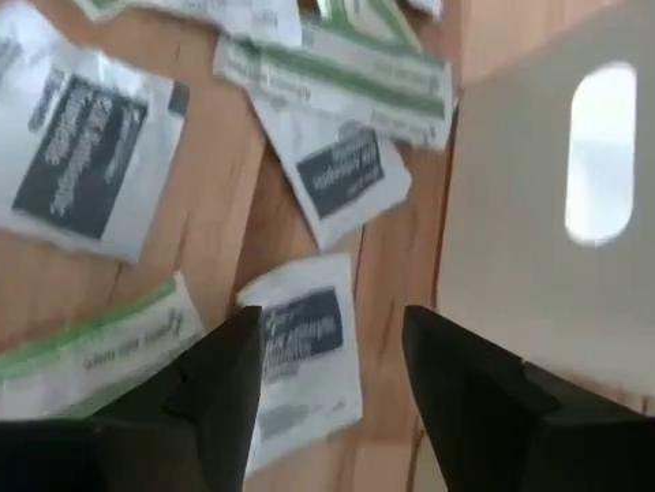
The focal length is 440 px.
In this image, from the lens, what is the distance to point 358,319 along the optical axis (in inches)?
6.01

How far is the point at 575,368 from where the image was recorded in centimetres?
13.9

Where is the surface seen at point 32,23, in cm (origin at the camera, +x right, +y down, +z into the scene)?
(-6.6, -5.0, 9.3)

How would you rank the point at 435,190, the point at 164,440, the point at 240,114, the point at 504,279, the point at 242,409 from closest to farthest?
the point at 164,440 → the point at 242,409 → the point at 240,114 → the point at 504,279 → the point at 435,190

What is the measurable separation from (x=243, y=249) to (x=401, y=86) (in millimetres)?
84

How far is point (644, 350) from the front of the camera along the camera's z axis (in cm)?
11.8

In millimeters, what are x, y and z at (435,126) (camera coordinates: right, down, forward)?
(39, -44, 164)

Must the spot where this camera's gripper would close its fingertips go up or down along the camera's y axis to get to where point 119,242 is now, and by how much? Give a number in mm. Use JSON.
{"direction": "up", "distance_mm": 19}

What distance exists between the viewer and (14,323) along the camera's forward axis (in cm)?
9.0

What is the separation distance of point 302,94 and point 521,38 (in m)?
0.164

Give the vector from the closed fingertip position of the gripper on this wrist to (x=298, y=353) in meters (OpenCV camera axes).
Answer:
(-0.012, 0.014, 0.024)

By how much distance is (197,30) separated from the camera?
122 millimetres

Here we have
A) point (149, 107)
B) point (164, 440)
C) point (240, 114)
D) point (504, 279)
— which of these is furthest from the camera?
point (504, 279)

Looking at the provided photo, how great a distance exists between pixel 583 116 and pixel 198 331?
0.447ft

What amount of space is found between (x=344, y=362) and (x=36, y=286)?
9.2 cm

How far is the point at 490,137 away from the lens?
0.176 m

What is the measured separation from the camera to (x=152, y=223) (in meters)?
0.110

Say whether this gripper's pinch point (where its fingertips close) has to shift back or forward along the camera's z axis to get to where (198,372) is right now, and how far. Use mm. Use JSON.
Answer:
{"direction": "back", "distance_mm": 41}

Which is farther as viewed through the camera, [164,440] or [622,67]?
[622,67]

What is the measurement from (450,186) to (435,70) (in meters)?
0.046

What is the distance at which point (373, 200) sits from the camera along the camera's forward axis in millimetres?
160

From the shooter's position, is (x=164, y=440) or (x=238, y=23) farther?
(x=238, y=23)

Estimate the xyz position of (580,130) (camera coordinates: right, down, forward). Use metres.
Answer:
(0.081, -0.037, 0.147)

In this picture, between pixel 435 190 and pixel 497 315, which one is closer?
pixel 497 315

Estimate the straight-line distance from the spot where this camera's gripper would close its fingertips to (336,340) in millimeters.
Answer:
36

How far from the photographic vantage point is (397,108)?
0.519ft

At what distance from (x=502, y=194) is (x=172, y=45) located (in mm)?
120
